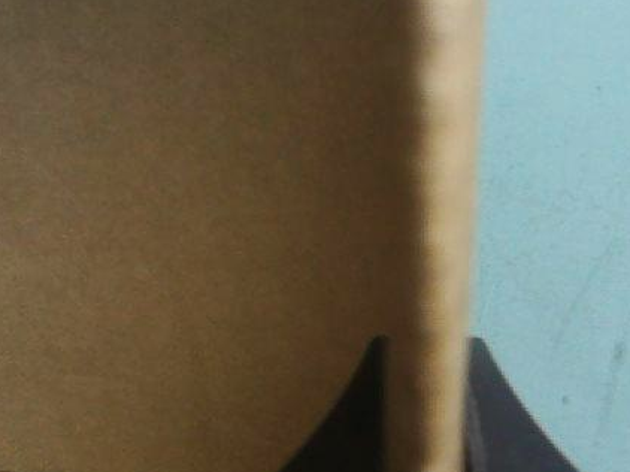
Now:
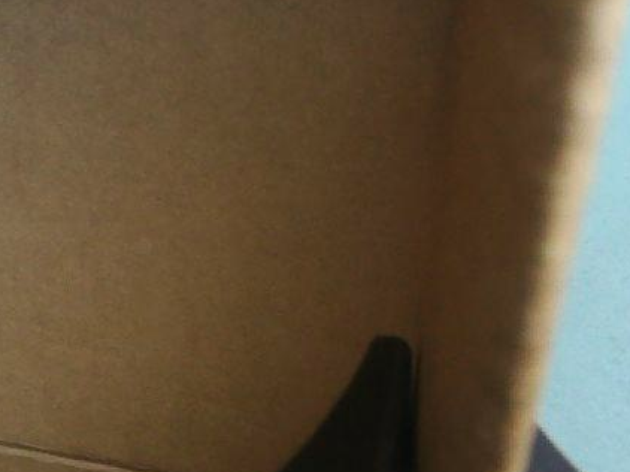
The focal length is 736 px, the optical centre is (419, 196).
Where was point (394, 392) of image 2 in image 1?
on the gripper
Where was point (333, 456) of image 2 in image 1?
on the gripper
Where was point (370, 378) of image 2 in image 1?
on the gripper
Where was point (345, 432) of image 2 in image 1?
on the gripper
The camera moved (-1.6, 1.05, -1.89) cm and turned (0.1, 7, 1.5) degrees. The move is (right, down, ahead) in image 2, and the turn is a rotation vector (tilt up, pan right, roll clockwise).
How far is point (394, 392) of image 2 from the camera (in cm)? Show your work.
Same point in image 1: it moves with the camera, so can't triangulate
Estimated depth ≈ 9.8 cm
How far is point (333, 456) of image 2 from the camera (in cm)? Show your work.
Same point in image 1: it moves with the camera, so can't triangulate
Estimated depth ≈ 8.3 cm
